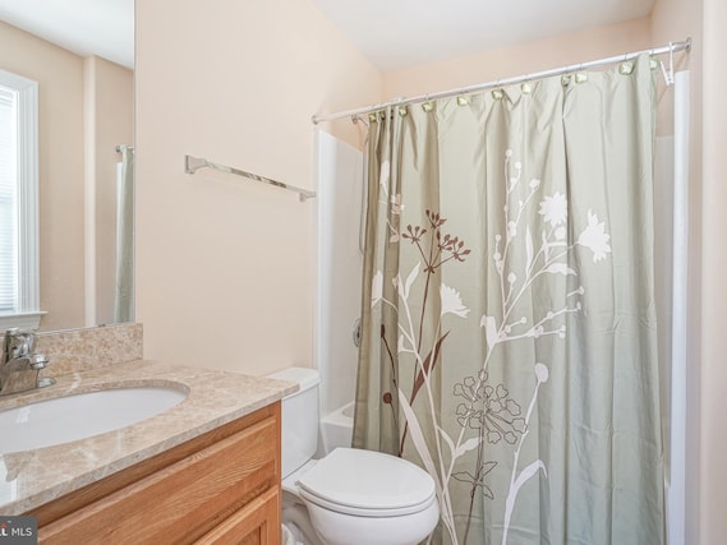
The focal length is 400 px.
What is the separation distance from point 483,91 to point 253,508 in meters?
1.77

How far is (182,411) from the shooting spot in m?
0.73

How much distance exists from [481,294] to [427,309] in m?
0.23

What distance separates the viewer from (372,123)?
1.82m

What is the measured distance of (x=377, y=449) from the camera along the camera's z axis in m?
1.72

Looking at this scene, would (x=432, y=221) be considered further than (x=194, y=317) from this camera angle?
Yes

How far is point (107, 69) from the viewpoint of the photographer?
1.08 m

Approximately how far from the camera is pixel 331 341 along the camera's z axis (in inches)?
78.7

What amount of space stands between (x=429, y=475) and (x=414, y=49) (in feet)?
7.38

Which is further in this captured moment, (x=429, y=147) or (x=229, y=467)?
(x=429, y=147)

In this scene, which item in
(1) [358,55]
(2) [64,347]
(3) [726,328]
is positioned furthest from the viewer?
(1) [358,55]

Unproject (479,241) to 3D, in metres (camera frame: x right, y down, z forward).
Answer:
(0.46, -0.12, 1.60)

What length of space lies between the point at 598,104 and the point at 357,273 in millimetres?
1332

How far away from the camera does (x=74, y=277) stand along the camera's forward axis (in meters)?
1.02

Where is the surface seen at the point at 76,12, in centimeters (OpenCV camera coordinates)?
(-74, -67, 102)

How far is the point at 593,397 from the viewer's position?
1.45 metres

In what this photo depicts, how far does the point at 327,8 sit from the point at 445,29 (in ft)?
2.14

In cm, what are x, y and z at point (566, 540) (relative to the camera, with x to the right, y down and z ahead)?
(74, 98, 147)

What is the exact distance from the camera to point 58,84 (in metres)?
0.99

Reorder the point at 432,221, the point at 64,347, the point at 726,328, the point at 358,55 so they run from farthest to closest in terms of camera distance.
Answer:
the point at 358,55
the point at 432,221
the point at 726,328
the point at 64,347

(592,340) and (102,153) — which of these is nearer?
(102,153)

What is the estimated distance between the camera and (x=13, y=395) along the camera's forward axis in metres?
0.80

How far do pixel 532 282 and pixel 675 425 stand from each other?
2.18ft
